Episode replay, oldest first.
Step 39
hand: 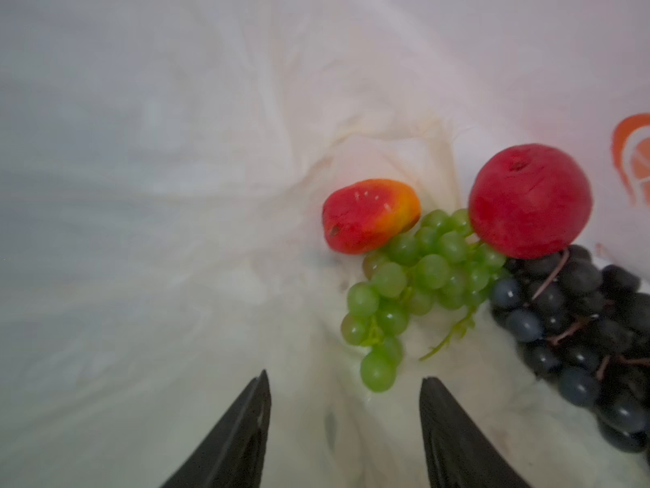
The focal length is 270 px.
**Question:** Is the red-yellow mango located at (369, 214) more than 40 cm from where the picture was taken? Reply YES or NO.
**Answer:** NO

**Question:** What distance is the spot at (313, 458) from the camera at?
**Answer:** approx. 13.9 cm

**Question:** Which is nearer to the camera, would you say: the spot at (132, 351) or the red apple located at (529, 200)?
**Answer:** the red apple located at (529, 200)

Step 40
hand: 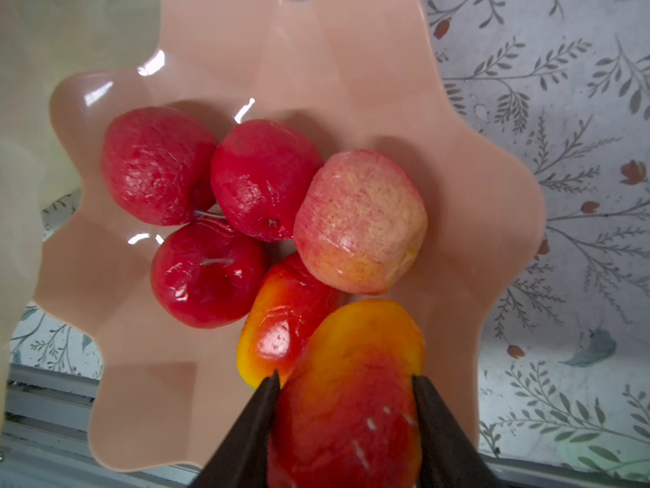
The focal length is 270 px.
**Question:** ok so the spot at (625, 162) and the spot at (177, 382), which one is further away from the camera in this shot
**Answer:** the spot at (177, 382)

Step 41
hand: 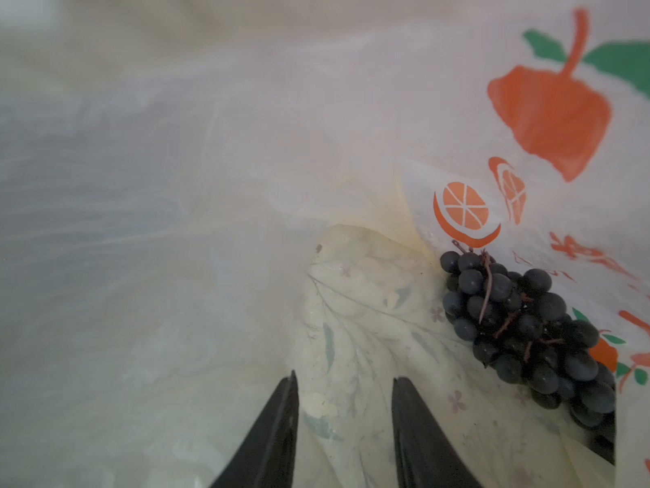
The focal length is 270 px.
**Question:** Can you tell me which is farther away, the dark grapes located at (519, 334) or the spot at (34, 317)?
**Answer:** the spot at (34, 317)

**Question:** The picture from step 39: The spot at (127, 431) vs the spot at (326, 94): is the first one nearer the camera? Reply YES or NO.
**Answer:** YES

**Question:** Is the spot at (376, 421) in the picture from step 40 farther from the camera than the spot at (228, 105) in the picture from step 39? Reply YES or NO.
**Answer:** NO

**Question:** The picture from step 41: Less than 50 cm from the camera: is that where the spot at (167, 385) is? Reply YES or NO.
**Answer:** YES

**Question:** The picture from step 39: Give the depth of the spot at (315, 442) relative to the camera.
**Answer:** approx. 14.2 cm

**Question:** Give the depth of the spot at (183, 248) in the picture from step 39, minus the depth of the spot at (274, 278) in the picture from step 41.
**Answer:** -5.8 cm

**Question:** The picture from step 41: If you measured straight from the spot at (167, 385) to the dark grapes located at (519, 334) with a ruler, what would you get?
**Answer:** approx. 25.2 cm

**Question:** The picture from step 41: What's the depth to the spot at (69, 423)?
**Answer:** approx. 19.1 cm

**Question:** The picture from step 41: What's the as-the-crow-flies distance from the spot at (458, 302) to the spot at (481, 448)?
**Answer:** approx. 9.6 cm

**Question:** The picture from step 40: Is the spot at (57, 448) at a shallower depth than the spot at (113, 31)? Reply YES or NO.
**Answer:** NO

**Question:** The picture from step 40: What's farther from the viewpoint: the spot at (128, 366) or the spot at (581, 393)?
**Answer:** the spot at (128, 366)

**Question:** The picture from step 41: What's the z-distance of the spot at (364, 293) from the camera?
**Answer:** approx. 23.9 cm

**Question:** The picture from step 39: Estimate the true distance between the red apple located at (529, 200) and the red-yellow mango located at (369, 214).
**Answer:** approx. 8.4 cm

